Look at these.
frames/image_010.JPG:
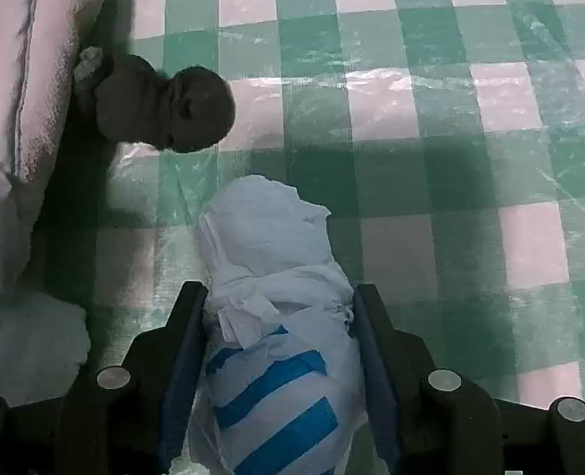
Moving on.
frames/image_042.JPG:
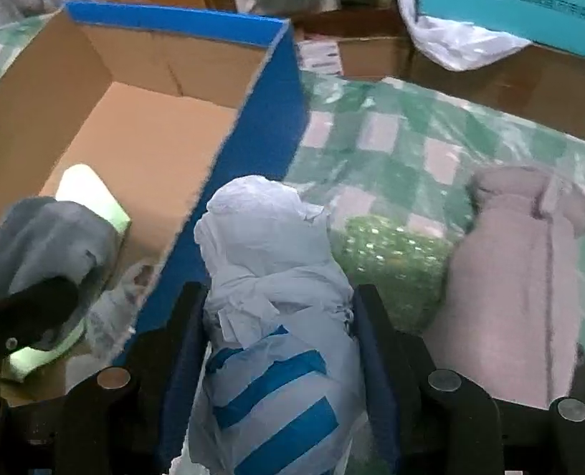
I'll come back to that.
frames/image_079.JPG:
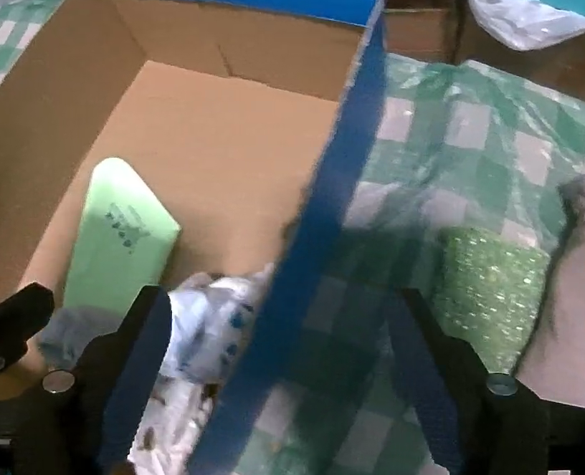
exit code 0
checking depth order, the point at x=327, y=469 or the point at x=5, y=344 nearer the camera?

point at x=5, y=344

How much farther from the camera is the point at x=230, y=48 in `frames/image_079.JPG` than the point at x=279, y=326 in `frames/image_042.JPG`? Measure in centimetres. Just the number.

20.2

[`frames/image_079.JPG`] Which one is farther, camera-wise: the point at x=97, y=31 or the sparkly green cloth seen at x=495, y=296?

point at x=97, y=31

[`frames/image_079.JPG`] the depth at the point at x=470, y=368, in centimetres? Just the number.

8.4

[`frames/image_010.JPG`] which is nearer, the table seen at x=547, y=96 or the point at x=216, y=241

point at x=216, y=241

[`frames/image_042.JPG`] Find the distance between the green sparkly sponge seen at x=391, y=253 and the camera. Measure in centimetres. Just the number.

29.1

